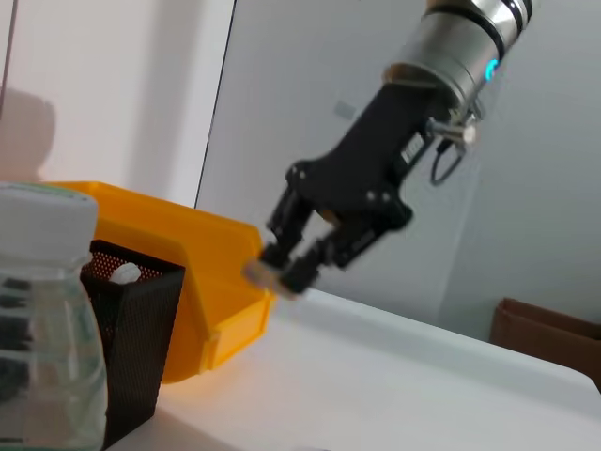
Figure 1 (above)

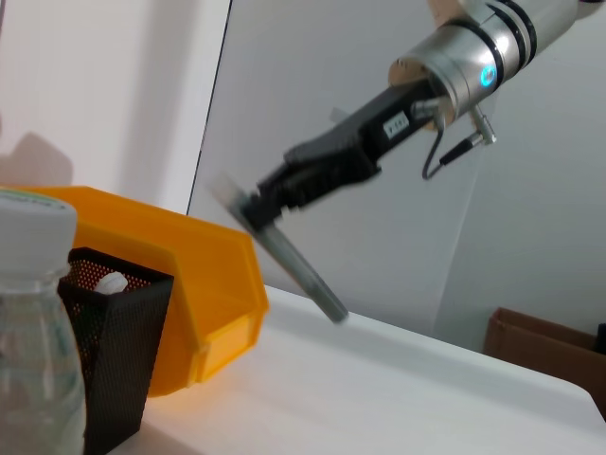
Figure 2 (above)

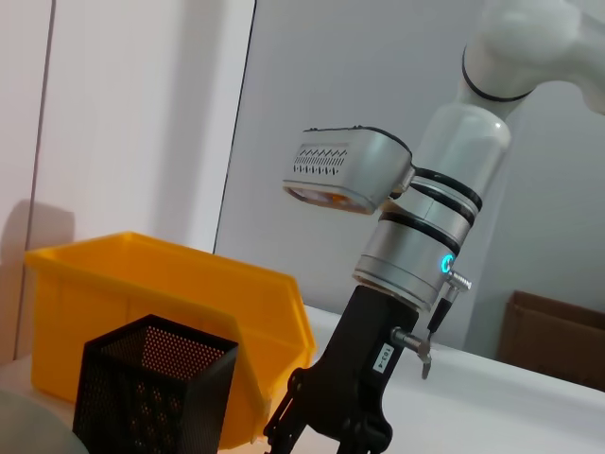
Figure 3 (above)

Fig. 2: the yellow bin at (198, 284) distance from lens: 540 mm
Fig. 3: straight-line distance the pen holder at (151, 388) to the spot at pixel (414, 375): 429 mm
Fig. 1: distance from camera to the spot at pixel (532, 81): 2649 mm
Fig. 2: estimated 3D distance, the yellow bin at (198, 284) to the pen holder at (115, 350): 206 mm
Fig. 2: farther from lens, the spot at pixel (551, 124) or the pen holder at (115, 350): The spot at pixel (551, 124)
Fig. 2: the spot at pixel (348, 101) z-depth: 842 mm
